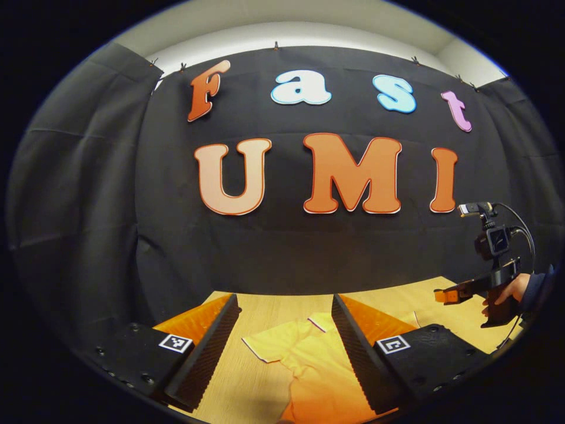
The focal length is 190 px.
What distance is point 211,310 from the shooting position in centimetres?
11.7

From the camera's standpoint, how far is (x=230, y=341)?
1.373 ft

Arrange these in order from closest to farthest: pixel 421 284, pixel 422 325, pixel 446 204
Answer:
pixel 422 325, pixel 446 204, pixel 421 284

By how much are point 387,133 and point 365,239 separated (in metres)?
0.481

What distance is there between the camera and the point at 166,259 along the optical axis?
716 mm

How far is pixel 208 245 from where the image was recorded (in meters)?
0.738

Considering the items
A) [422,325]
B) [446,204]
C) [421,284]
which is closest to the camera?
[422,325]

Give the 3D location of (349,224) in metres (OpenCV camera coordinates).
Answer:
(0.243, 0.049, 0.647)

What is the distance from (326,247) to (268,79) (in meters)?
0.871

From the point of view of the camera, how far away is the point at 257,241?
0.712 m

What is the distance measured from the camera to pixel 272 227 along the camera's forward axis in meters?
0.691

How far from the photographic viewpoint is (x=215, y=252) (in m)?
0.740

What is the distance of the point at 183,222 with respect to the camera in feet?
2.392

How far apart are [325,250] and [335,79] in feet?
2.741

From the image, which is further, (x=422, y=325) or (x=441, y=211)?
(x=441, y=211)

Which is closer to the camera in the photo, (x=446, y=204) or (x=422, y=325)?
(x=422, y=325)

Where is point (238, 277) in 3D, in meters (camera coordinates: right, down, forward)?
(-0.189, 0.319, 0.748)

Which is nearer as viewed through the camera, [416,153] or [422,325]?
[422,325]

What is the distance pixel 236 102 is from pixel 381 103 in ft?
2.042

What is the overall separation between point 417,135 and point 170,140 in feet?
3.585

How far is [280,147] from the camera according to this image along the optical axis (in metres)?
0.659

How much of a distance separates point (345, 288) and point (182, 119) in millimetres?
1148

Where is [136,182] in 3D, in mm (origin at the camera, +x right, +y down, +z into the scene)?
(-744, -172, 734)
